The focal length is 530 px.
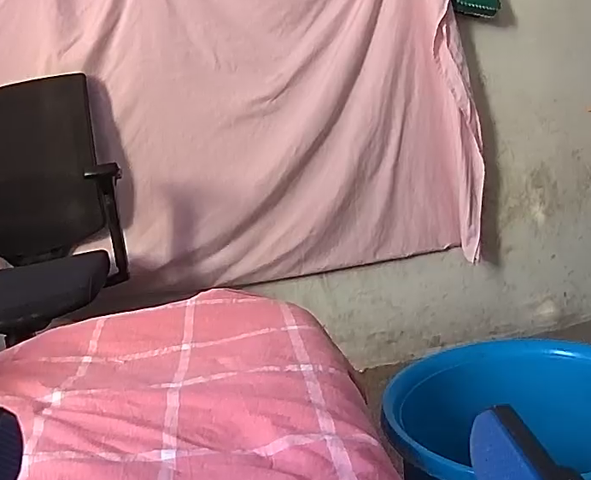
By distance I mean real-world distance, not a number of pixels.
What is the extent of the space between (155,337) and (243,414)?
21.1 cm

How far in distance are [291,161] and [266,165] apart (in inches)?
2.69

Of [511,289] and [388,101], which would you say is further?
[511,289]

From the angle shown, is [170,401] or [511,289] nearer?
[170,401]

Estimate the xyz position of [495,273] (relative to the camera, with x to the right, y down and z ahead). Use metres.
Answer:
(0.626, 0.099, 1.553)

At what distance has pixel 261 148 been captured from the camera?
1380 millimetres

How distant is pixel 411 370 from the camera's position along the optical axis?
485 mm

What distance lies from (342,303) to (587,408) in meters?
1.067

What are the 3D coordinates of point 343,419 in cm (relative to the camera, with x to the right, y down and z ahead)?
(3.4, 11.9, 33.6)

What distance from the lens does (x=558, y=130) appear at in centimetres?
151.0

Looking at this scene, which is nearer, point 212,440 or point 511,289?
point 212,440

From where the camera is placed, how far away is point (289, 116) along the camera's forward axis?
1.375 m

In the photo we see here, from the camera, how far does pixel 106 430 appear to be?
13.26 inches

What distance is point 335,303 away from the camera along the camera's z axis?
1.511 meters

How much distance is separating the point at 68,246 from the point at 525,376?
3.866 ft

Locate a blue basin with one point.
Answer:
(531, 410)

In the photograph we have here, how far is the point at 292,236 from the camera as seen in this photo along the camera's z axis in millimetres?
1423

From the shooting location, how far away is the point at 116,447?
31.7 centimetres
